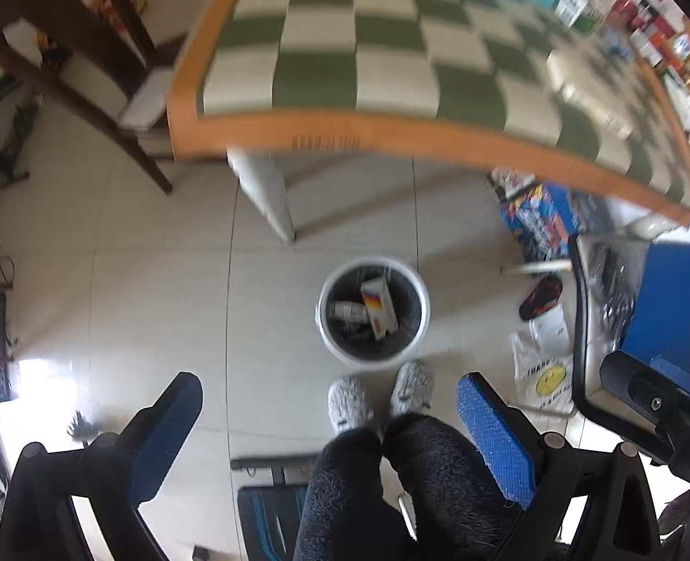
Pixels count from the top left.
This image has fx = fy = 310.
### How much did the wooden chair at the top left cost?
Can't tell from the photo

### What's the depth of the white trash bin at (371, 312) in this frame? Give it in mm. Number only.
755

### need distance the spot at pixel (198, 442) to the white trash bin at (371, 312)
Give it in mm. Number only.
694

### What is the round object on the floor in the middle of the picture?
It is a trash bin with a white rim.

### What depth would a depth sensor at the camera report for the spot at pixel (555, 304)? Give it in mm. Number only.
953

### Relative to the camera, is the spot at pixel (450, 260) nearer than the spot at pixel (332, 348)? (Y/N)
N.

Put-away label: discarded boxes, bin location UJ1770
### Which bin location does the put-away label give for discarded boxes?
The label gives bin location UJ1770.

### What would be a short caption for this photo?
Looking down beside a checkered table

